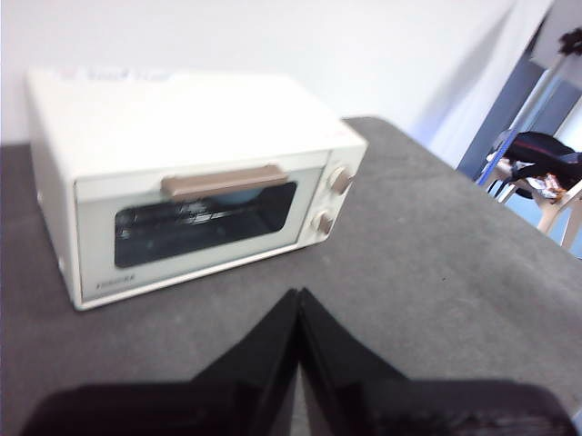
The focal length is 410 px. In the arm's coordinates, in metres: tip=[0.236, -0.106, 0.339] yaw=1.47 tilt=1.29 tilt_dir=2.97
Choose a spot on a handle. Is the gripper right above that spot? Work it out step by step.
Handle: at (195, 186)
Spot straight below the gripper: below the picture
Error right in the picture ≈ -0.067 m
Error up in the picture ≈ 0.253 m
Picture right, in the arm's axes = (cos(yaw), sin(yaw)) = (cos(1.47), sin(1.47)) = (0.101, 0.995)
Picture up, in the arm's axes = (-sin(yaw), cos(yaw)) = (-0.995, 0.101)
Move = error right × picture right + error up × picture up = -0.067 × (0.101, 0.995) + 0.253 × (-0.995, 0.101) = (-0.259, -0.041) m
New position = tip + move = (0.236, -0.106) + (-0.259, -0.041) = (-0.023, -0.147) m
Distance to move = √((-0.259)² + (-0.041)²) = 0.262 m
Lined up (within 0.02 m)? 0.262 ≥ 0.02, so no
